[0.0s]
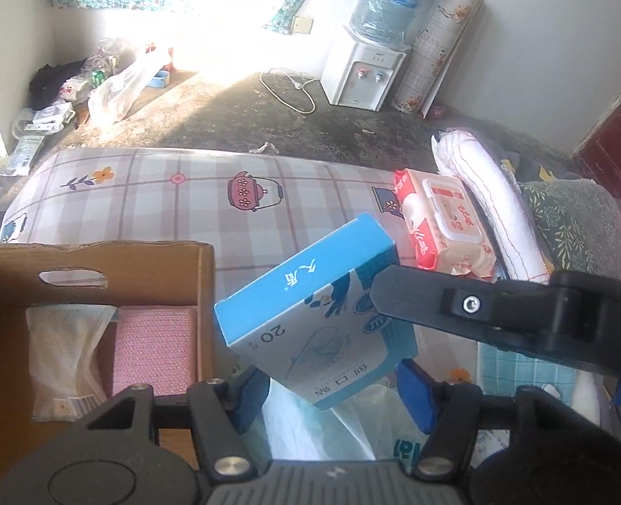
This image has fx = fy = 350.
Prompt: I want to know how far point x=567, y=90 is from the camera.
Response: 1.647 metres.

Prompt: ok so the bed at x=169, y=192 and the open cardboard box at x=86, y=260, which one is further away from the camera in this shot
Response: The bed.

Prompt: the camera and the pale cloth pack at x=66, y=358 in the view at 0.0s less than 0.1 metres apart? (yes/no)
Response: No.

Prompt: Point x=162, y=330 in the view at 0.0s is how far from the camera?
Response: 0.290 metres.

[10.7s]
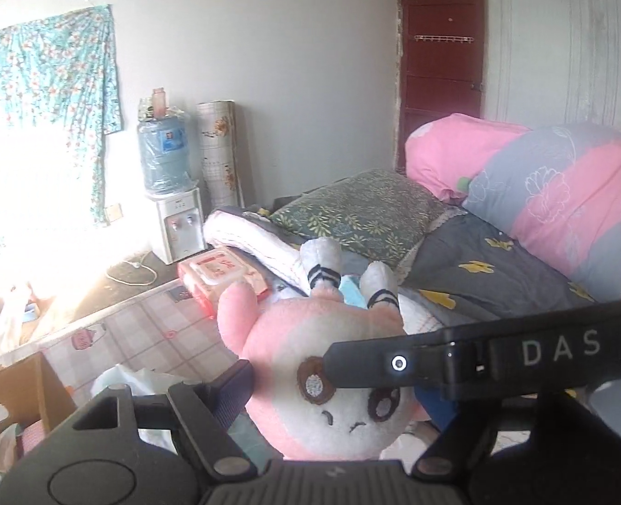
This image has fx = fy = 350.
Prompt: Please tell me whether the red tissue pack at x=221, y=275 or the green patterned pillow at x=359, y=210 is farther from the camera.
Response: The green patterned pillow.

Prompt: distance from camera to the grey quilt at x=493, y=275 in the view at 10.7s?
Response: 0.599 metres.

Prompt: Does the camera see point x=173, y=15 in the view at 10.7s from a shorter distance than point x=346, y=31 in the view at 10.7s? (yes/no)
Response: Yes.

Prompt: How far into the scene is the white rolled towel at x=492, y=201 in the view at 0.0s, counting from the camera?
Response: 0.466 metres.

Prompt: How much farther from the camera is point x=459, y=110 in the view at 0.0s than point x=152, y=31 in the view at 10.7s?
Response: 0.388 metres.

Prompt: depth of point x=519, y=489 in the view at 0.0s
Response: 0.042 metres.

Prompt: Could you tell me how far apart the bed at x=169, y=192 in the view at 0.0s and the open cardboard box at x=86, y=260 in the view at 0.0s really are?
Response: 0.201 metres.

